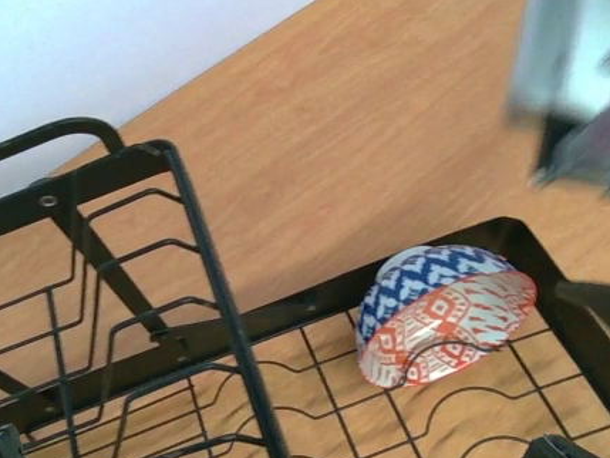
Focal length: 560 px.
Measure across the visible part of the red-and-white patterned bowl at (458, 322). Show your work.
Real size ≈ 11.7 cm
Edge pixels: (364, 376), (533, 282)
Size in the image = √((533 − 364)² + (376 − 282)²) = 193 px
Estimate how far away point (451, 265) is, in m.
0.311
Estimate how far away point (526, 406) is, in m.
0.379
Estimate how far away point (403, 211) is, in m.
0.471
